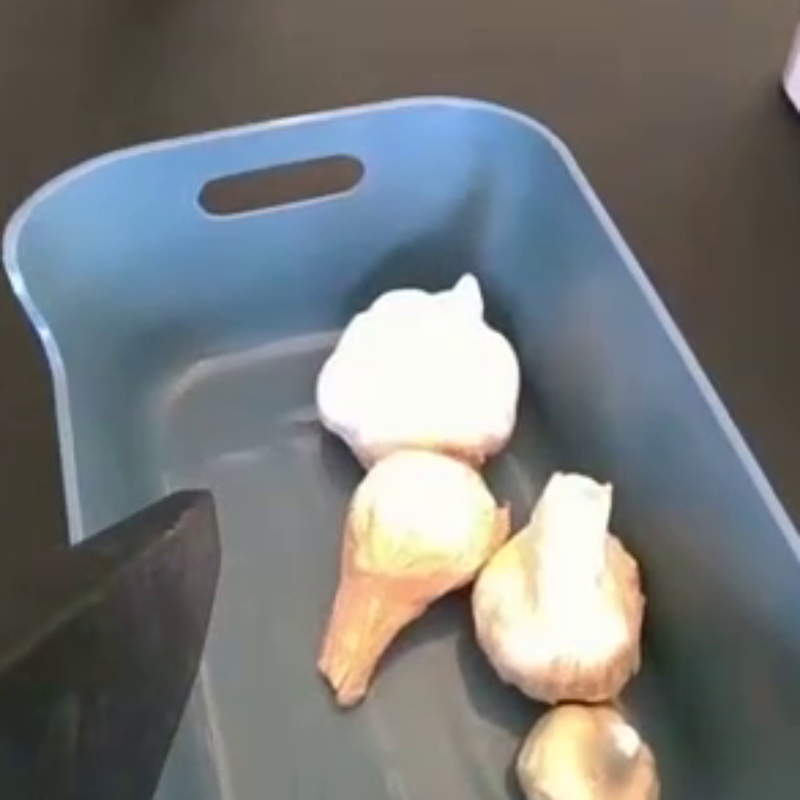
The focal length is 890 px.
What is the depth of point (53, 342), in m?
0.220
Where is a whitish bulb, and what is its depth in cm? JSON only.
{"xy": [419, 375], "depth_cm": 24.2}
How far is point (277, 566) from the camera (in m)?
0.248
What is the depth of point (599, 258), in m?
0.224
